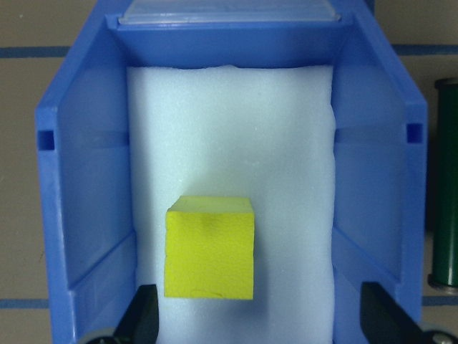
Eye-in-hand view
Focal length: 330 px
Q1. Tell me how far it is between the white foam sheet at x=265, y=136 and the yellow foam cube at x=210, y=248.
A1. Around 4.1 inches

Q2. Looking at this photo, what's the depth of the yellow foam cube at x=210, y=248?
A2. Around 8.6 inches

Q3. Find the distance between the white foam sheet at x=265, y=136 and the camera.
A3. Around 10.7 inches

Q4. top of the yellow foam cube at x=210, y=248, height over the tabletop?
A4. Around 3.8 inches

